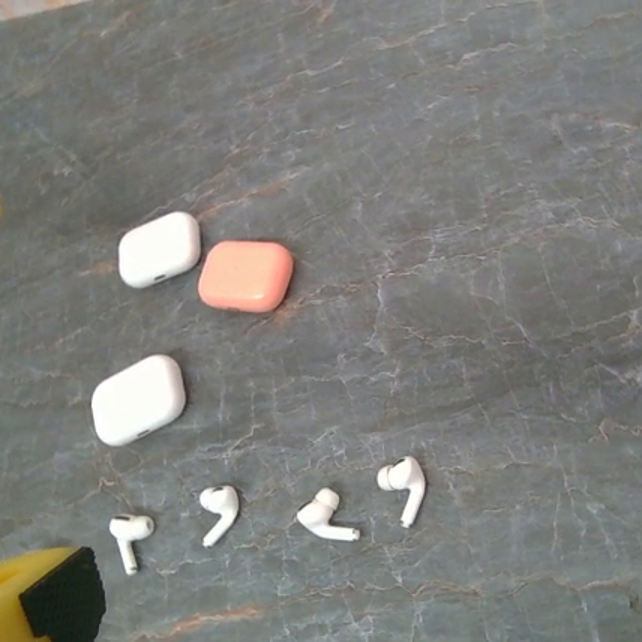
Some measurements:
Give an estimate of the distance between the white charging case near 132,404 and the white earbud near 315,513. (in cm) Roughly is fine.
14 cm
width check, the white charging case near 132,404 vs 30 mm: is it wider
Yes
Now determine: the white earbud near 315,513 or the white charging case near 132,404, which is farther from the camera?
The white charging case
